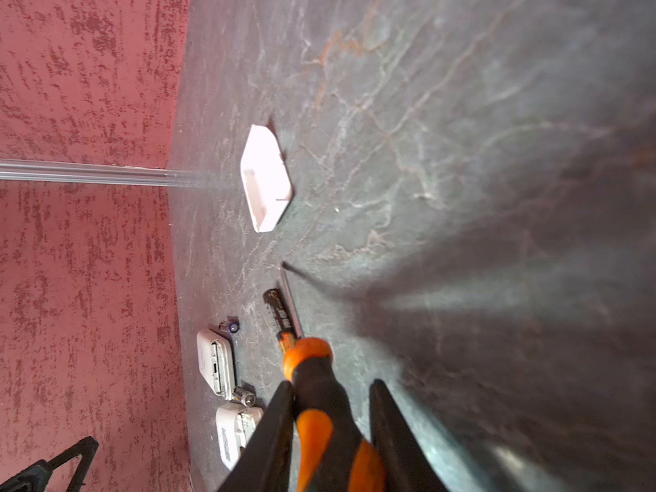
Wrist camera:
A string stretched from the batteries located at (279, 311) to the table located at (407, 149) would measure 120 mm.
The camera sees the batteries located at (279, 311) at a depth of 172 mm.
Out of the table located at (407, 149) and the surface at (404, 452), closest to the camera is the surface at (404, 452).
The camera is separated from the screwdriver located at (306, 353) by 103 mm.
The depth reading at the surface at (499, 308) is 70 mm.
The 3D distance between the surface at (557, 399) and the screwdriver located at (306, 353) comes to 72 mm.
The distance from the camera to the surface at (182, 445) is 714 mm.
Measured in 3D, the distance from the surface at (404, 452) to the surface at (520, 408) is 30 mm.
